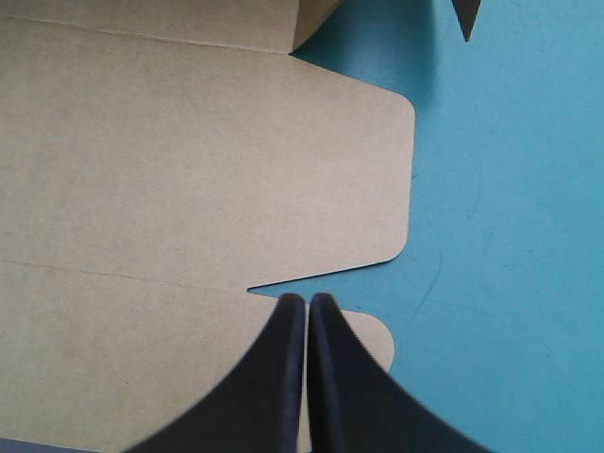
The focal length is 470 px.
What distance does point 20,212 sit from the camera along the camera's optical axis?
0.310 meters

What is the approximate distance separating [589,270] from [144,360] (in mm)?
286

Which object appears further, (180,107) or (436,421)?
(180,107)

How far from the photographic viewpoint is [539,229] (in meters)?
0.314

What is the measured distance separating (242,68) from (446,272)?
206 mm

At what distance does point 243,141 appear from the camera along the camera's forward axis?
1.083 feet

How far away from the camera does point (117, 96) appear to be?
340 millimetres

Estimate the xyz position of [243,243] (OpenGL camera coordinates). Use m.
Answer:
(-0.037, -0.026, -0.306)

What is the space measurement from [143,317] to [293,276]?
0.315 feet

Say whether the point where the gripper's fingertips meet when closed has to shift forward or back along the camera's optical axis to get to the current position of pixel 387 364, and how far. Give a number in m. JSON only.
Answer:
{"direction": "forward", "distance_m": 0.162}

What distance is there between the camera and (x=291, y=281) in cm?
30.1

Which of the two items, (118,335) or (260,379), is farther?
(118,335)

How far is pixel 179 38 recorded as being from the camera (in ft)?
1.171

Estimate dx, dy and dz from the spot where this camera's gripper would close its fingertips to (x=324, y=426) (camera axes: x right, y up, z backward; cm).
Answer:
(0.2, -0.2, 5.1)

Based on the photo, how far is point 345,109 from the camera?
0.339 metres

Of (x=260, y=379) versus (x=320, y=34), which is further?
(x=320, y=34)

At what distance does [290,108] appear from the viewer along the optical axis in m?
0.339

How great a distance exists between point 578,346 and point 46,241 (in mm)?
341

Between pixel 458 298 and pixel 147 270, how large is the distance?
19.9 centimetres

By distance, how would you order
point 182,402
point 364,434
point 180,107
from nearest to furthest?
point 364,434
point 182,402
point 180,107

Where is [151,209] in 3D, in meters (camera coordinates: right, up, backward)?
(-0.100, -0.003, -0.312)

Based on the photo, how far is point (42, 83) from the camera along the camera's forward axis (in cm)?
34.2

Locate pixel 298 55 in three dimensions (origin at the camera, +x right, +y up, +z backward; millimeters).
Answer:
(-2, 113, -354)

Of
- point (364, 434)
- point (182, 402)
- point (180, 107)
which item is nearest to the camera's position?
point (364, 434)

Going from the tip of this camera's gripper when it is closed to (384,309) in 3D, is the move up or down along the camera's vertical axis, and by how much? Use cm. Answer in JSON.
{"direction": "down", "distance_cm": 3.4}

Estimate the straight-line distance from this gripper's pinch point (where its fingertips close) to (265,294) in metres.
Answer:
0.179

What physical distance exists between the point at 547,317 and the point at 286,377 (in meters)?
0.270
